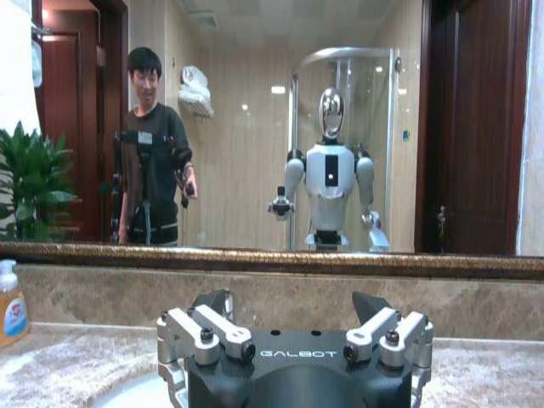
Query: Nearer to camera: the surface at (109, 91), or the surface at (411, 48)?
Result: The surface at (411, 48).
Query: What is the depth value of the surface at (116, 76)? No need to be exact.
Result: Approximately 1.9 m.
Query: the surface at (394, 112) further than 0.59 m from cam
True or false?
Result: True.
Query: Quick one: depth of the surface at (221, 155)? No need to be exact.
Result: Approximately 1.7 m.
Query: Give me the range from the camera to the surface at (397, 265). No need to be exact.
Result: Approximately 0.5 m.
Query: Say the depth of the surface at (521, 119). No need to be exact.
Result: Approximately 0.7 m.
